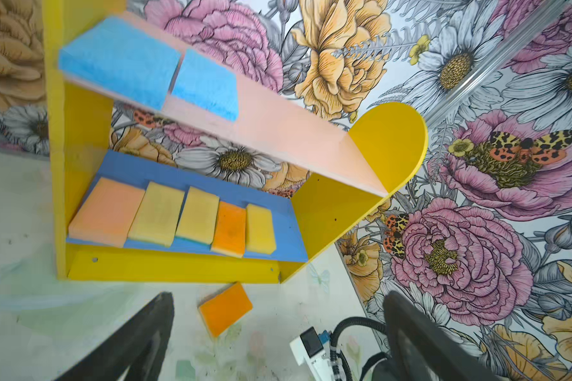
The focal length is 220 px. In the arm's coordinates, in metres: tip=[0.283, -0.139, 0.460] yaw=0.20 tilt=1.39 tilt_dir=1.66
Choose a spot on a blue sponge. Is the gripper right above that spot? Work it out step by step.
Blue sponge: pixel (115, 57)
Where the gripper would land: below the image
Gap right in the image ≈ -0.156 m
Gap up in the image ≈ 0.185 m
Image right, in the arm's axes = (cos(yaw), sin(yaw)) = (cos(0.20), sin(0.20)) = (0.980, 0.199)
Image up, in the arm's axes = (-sin(yaw), cos(yaw)) = (-0.199, 0.980)
Move = gap right × image right + gap up × image up = -0.156 × (0.980, 0.199) + 0.185 × (-0.199, 0.980) = (-0.190, 0.150) m
Goal = tip + move = (0.283, -0.139) + (-0.190, 0.150) = (0.093, 0.011) m
Length of the move = √((-0.190)² + 0.150²) = 0.242 m
Lined up (within 0.02 m)? 0.242 ≥ 0.02, so no
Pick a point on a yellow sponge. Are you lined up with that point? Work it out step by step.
Yellow sponge: pixel (260, 243)
Where the gripper would land: below the image
Gap right in the image ≈ 0.131 m
Gap up in the image ≈ 0.261 m
Image right, in the arm's axes = (cos(yaw), sin(yaw)) = (cos(0.20), sin(0.20)) = (0.980, 0.199)
Image up, in the arm's axes = (-sin(yaw), cos(yaw)) = (-0.199, 0.980)
Move = gap right × image right + gap up × image up = 0.131 × (0.980, 0.199) + 0.261 × (-0.199, 0.980) = (0.076, 0.282) m
Goal = tip + move = (0.283, -0.139) + (0.076, 0.282) = (0.359, 0.143) m
Length of the move = √(0.076² + 0.282²) = 0.292 m
Lined up (within 0.02 m)? 0.292 ≥ 0.02, so no
